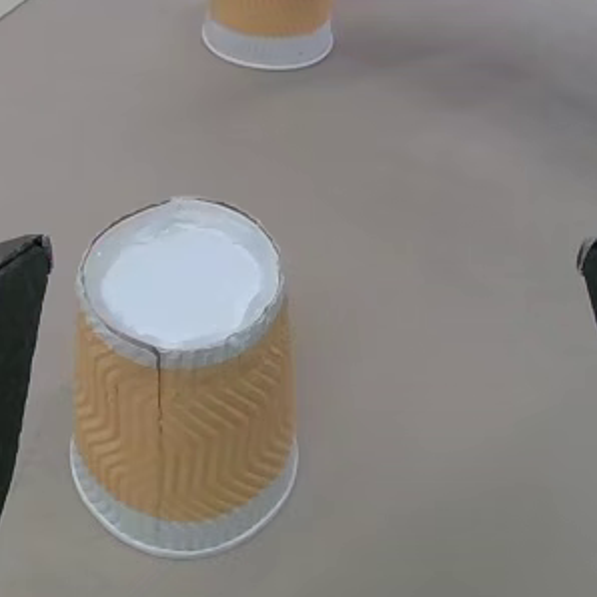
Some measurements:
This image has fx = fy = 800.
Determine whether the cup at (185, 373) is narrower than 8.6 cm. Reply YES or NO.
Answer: YES
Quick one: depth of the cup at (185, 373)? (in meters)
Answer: 0.182 m
